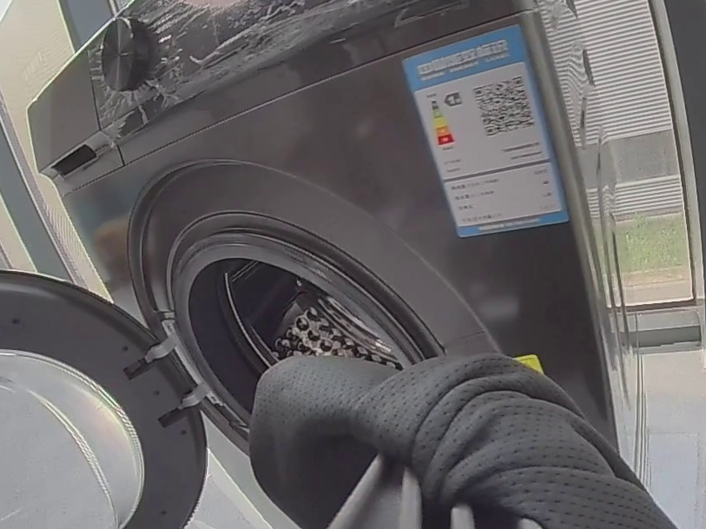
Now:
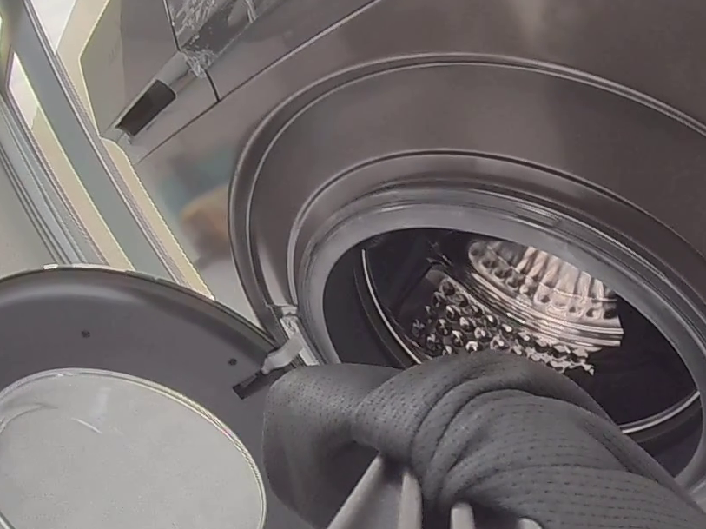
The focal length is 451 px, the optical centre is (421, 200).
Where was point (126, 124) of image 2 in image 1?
[59, 167]
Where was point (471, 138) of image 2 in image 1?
[263, 208]
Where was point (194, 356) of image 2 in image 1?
[96, 343]
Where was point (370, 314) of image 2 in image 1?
[228, 320]
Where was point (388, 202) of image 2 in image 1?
[224, 241]
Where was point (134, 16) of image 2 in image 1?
[67, 91]
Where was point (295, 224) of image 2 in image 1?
[171, 251]
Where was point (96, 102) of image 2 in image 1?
[33, 139]
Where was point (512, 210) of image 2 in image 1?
[286, 252]
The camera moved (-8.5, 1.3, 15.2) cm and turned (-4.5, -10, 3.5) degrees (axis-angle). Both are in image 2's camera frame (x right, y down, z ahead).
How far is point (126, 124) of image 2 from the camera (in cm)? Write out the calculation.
Same point in image 1: (59, 167)
Lens distortion: too large to triangulate
Estimated depth ≈ 34.7 cm
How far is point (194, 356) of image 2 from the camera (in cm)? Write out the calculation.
Same point in image 1: (96, 343)
Lens distortion: too large to triangulate
Estimated depth ≈ 34.9 cm
